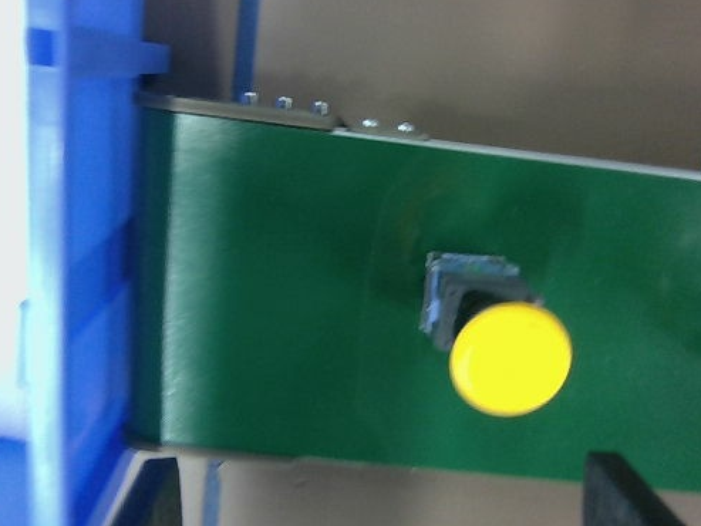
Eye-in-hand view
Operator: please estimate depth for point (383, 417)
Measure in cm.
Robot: 29.6
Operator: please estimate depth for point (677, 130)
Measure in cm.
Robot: 34.1
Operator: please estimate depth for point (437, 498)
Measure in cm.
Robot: 40.0
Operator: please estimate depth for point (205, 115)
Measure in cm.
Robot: 25.5
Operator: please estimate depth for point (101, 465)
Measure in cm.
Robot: 26.8
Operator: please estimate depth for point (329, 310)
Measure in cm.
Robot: 28.1
